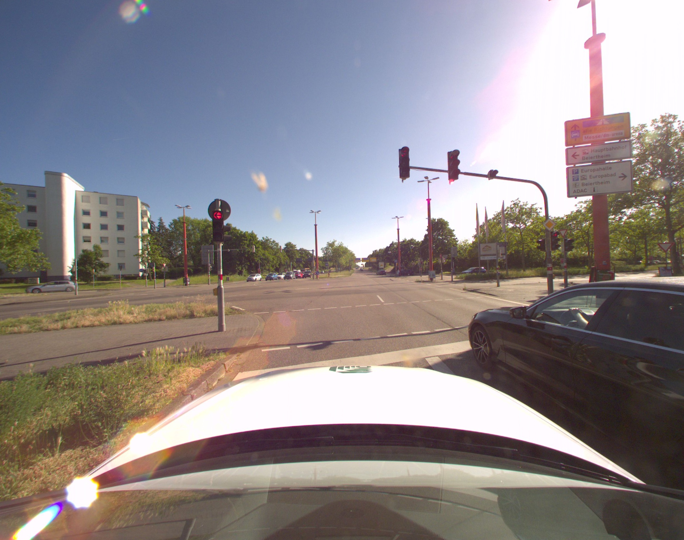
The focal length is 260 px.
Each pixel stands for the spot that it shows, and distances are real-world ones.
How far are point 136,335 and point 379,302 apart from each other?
8.88 m

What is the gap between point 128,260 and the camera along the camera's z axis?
56.1 meters

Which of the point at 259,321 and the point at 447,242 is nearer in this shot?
the point at 259,321

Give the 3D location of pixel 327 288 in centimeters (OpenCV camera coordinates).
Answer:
(-173, 169, 2237)

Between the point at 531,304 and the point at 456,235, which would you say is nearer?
the point at 531,304

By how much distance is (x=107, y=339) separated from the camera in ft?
20.9

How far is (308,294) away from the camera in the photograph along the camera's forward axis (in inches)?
649

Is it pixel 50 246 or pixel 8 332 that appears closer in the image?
pixel 8 332

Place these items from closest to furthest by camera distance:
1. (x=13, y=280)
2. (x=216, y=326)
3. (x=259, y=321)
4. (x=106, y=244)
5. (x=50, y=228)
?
(x=216, y=326), (x=259, y=321), (x=13, y=280), (x=50, y=228), (x=106, y=244)

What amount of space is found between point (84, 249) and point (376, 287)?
64133 mm

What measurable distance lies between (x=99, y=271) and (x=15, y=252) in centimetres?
1014

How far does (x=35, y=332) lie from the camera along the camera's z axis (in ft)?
25.1

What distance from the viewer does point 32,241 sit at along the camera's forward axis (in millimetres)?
35425

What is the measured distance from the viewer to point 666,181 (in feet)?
67.3

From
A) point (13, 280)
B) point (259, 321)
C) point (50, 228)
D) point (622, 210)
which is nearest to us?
point (259, 321)

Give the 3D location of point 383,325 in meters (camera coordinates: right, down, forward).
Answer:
(1.05, 1.58, 7.22)

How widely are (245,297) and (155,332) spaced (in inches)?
356

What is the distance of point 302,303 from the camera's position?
1211 cm

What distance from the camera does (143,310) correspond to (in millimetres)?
9592

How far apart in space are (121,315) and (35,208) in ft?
219

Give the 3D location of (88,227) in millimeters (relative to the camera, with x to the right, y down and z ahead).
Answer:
(-55803, -8759, 55313)

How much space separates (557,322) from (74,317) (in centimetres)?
1302

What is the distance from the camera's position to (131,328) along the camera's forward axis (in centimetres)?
762
